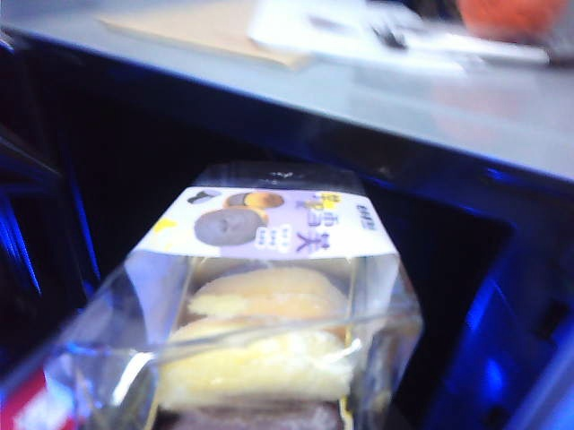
estimated depth of point (224, 33) - 27.7 cm
lens-to-point (489, 152) distance - 16.3 cm
depth of point (557, 51) - 28.4 cm
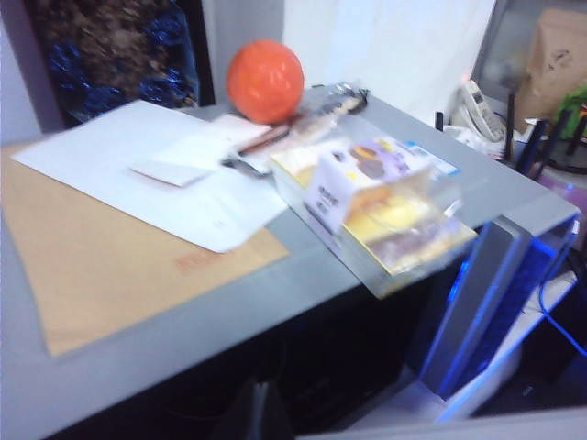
estimated depth of point (225, 16) - 69.9 cm
lens-to-brown envelope at pixel (111, 247) distance - 26.7 cm
depth of the orange ball at pixel (267, 80) - 38.6 cm
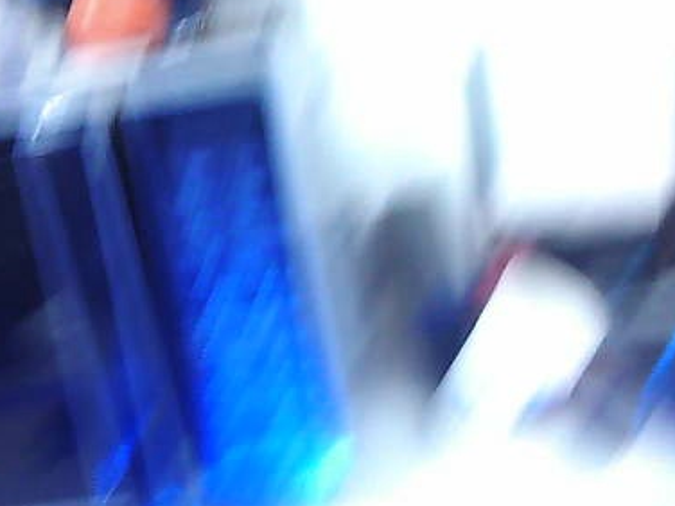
estimated depth of the button panel at pixel (225, 300) - 44.4 cm
lens-to-point (67, 462) distance - 50.6 cm
depth of point (413, 130) - 85.8 cm
